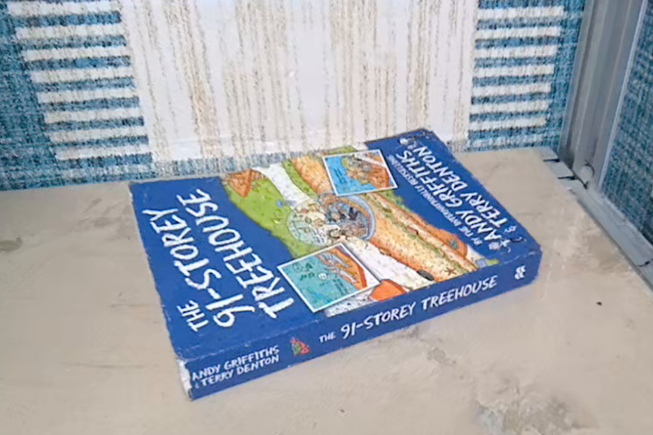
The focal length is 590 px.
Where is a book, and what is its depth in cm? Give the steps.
Position in the image: (308, 255)
Opposite edges: (159, 292), (490, 195)
Size in pixels = √((490 - 159)² + (292 - 195)²) = 345 px
Physical size ≈ 19.3 cm
Distance = focal length · physical size / size in pixels = 590 · 19.3 / 345 = 33.0 cm
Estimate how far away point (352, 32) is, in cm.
44.1
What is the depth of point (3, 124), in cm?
43.0
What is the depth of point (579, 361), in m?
0.293
